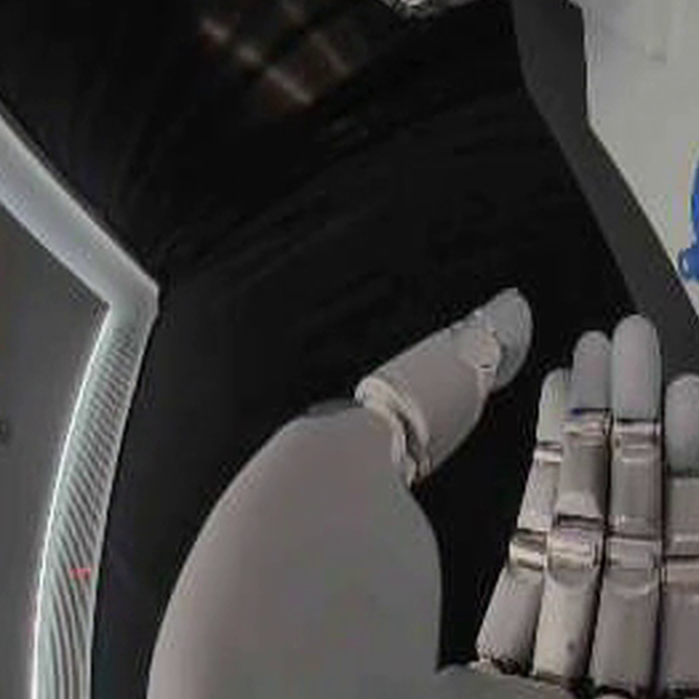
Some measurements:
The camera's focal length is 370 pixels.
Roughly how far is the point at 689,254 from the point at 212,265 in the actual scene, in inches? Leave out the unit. 60.0
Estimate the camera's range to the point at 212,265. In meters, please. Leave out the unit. 1.466
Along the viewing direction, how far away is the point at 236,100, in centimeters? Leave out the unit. 109.8
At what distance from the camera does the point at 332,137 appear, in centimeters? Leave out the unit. 119.0
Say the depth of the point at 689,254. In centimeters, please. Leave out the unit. 14.9
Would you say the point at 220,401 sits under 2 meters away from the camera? yes
